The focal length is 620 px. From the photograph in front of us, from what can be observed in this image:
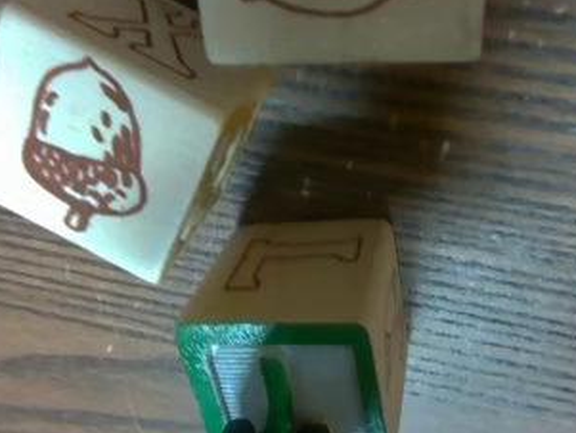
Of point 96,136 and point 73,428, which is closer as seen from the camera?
point 96,136

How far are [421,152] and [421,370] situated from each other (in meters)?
0.05

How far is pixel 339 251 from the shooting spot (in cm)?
10.1

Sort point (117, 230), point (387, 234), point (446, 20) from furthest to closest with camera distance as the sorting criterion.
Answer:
point (387, 234), point (117, 230), point (446, 20)

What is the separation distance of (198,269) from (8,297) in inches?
1.90

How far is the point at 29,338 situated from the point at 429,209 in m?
0.10

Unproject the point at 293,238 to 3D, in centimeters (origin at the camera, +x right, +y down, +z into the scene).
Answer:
(0.1, 0.4, 10.7)

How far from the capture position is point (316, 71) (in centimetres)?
9.9

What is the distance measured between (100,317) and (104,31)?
75 millimetres

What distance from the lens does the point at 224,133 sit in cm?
7.9

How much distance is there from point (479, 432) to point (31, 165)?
0.10 meters

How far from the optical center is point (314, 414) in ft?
0.30

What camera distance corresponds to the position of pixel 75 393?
0.489 ft

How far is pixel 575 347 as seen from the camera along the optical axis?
0.365ft

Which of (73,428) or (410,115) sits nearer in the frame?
(410,115)

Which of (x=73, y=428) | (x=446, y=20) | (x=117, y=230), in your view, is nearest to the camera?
(x=446, y=20)

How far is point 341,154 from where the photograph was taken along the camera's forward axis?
0.10 meters

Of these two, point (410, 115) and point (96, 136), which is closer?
point (96, 136)

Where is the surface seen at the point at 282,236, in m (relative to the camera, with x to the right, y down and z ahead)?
(-0.001, 0.004, 0.108)

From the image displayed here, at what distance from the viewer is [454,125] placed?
9.8 centimetres

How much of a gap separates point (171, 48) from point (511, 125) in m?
0.05

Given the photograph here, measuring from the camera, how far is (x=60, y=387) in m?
0.15

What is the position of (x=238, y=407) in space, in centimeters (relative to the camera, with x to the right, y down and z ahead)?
(-0.7, 2.9, 9.3)
